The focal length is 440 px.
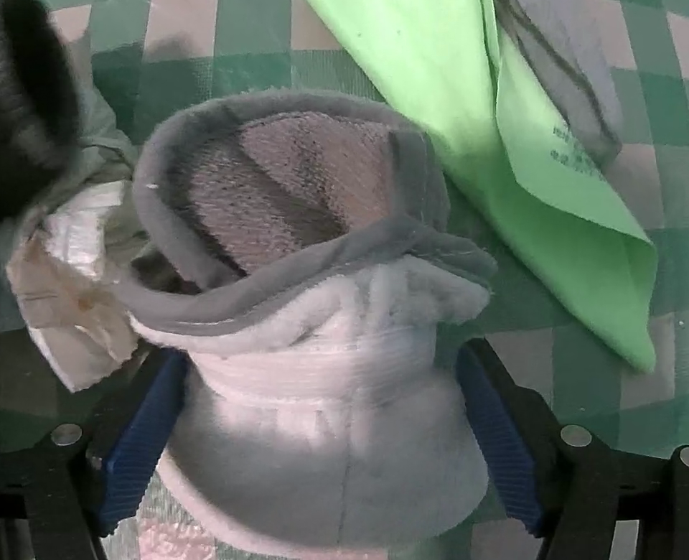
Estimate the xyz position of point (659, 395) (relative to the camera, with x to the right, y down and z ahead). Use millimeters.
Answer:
(126, 50, 141)

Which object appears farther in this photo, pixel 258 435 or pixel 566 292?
pixel 566 292

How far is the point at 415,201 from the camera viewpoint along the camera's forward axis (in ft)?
0.31

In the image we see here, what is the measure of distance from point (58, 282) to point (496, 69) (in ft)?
0.47

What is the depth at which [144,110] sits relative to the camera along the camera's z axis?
0.14 meters

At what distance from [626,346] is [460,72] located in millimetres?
114

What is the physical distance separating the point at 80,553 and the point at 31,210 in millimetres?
91

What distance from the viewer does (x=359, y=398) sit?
9.4 cm

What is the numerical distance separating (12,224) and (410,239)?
0.351 ft

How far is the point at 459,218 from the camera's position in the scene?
0.15m

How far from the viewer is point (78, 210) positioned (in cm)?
10.0

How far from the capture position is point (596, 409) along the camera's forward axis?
14.2 cm

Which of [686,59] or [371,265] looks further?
[686,59]

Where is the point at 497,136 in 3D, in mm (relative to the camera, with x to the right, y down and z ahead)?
(49, -45, 130)

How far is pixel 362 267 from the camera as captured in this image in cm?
8.1

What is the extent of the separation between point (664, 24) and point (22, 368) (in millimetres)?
317

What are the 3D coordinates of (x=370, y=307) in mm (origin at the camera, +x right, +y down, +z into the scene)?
(5, 5, 84)

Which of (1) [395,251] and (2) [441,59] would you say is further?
(2) [441,59]

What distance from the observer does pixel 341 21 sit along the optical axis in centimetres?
13.3

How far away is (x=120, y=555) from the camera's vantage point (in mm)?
131

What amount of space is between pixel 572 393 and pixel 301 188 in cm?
12.1
